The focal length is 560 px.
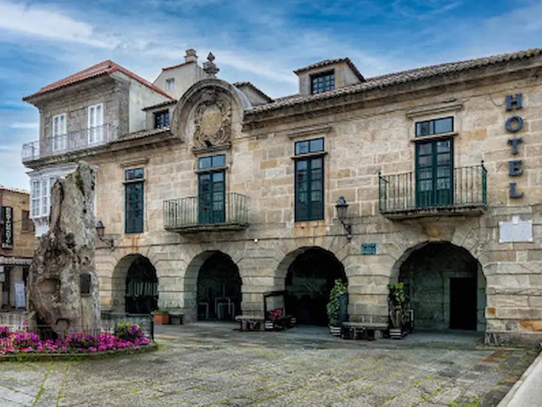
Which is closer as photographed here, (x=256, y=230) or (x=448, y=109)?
(x=448, y=109)

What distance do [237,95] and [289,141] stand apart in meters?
2.46

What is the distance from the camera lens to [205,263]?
22.3m

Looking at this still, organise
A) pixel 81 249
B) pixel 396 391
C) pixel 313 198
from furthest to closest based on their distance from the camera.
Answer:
pixel 313 198 → pixel 81 249 → pixel 396 391

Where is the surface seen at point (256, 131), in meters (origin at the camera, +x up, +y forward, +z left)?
(2.35, 18.23, 0.49)

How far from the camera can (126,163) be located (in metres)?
21.1

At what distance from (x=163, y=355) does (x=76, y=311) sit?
2.01 m

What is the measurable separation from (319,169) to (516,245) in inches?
232

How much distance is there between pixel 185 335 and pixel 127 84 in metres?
11.3

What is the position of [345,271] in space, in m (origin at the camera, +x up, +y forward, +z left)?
(-2.03, 16.80, -2.21)

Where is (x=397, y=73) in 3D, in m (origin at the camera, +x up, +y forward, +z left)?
(4.28, 18.65, -4.17)

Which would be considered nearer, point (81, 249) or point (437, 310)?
point (81, 249)

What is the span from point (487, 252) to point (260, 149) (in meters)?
7.58

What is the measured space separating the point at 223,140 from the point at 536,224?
9.88 m

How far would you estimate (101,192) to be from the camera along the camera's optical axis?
21667mm

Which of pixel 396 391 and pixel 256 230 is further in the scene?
pixel 256 230

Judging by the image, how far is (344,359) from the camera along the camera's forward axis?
11.5 m

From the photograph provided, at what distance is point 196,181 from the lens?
19.3 m

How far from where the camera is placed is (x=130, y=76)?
74.2 feet

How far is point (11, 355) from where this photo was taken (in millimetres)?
10476

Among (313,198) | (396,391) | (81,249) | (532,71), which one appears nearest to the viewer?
(396,391)

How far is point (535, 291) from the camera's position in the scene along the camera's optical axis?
13.5 metres

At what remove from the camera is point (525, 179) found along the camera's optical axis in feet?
45.6
